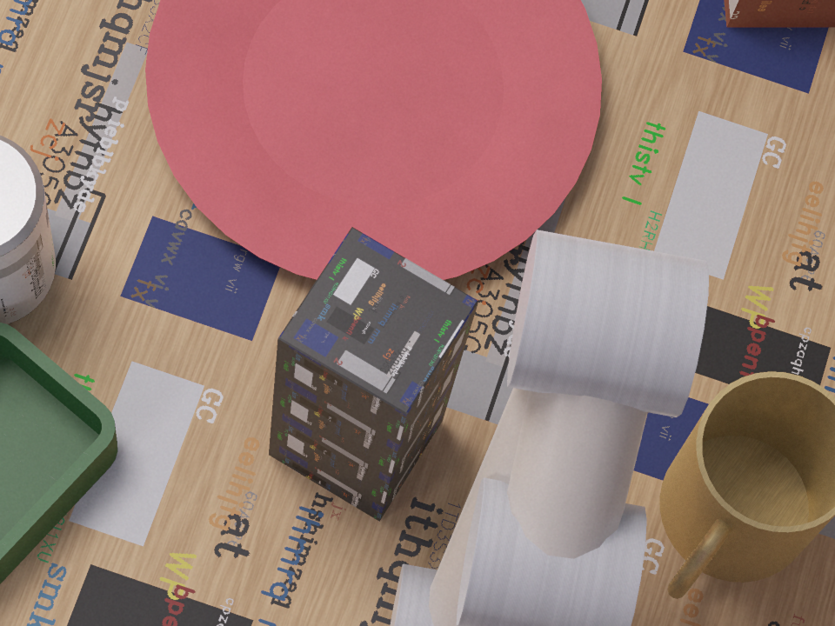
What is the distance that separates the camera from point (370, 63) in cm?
143.7

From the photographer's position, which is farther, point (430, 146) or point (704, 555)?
point (430, 146)

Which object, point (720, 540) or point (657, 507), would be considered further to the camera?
point (657, 507)

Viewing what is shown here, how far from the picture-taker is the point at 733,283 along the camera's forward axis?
4.636 ft

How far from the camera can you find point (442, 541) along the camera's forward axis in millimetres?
1348

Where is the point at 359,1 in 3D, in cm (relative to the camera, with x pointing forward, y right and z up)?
(145.0, -3.4, 18.4)

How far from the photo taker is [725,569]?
1.332m

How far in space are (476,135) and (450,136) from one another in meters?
0.015

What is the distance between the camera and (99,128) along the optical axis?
141.4 centimetres

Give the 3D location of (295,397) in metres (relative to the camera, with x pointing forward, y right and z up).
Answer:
(1.237, -0.061, -0.043)

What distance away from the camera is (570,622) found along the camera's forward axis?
1.135m

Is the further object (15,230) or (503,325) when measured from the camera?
(503,325)

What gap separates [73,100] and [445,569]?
0.380 metres

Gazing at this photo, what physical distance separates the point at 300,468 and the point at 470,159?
0.697 ft

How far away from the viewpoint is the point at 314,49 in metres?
1.437

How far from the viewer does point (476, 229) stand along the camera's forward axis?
54.99 inches

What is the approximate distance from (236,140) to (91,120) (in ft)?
0.277

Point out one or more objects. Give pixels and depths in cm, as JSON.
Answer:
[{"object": "mug", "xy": [757, 476], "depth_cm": 137.1}]
